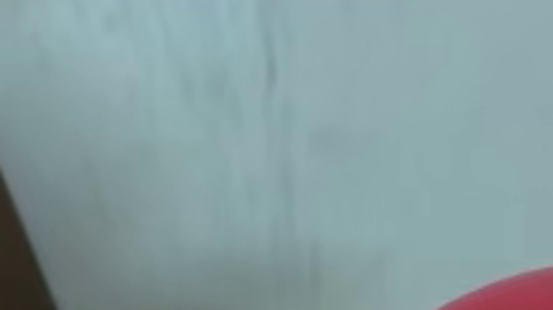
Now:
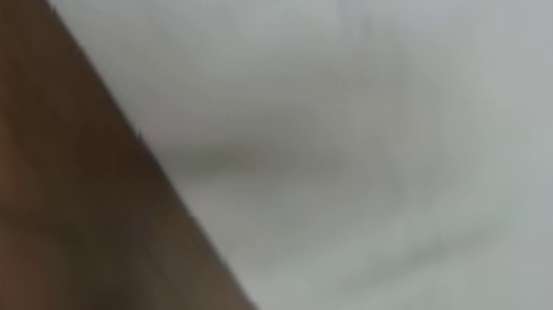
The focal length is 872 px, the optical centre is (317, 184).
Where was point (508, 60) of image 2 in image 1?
[415, 301]
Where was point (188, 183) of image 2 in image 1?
out of view
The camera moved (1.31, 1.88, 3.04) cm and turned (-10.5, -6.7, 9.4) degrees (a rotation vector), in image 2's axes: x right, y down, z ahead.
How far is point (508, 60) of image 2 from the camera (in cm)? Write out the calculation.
Same point in image 1: (415, 301)
Lens distortion: small
Corrected for the turn = (415, 301) rotated by (10.5, 6.7, -9.4) degrees = (524, 115)
Shift in y = 115 - 60 = 55 px
Pixels from centre = 115 - 184 = -69 px
Depth = (focal length · move down - pixels from centre · move ahead) / shift = (872 · 1.88 - (-69) · 3.04) / 55 = (1639.36 - (-209.76)) / 55 = 1849.12 / 55 = 33.6 cm
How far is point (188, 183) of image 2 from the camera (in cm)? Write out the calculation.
Same point in image 1: out of view, so can't triangulate
Estimated depth ≈ 50.9 cm
